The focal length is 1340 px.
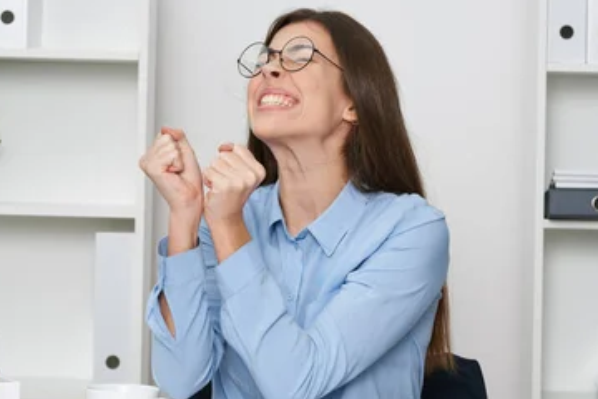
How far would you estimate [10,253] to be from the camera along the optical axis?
3.46 meters

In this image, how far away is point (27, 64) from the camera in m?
3.43

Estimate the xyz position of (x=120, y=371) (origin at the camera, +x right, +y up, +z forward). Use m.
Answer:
(-0.42, -0.40, 3.16)

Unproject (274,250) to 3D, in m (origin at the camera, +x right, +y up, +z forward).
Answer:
(-0.04, -0.08, 2.25)

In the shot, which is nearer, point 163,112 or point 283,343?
point 283,343

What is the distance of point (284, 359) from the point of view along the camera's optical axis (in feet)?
6.09

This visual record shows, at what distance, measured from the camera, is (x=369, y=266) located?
207 centimetres

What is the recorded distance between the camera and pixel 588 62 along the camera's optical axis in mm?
3188

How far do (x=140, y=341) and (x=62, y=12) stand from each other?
882 mm

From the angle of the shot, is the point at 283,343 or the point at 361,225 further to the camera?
the point at 361,225

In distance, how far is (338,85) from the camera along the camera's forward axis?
226cm

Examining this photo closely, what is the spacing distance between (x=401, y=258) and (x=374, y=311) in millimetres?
124

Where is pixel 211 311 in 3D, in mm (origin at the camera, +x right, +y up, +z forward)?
(-135, -173, 2088)

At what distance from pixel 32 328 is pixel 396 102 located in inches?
59.1

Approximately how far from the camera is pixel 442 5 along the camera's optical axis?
3439 millimetres

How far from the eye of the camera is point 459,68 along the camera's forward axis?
343cm

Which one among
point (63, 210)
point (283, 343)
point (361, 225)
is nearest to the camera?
point (283, 343)

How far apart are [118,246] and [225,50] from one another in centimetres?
61

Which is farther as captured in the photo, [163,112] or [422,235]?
[163,112]

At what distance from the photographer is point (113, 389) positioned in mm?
1548

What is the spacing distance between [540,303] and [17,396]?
6.31 feet

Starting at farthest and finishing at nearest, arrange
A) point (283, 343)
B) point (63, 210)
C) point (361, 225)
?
point (63, 210)
point (361, 225)
point (283, 343)

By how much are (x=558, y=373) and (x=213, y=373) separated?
1.54 meters
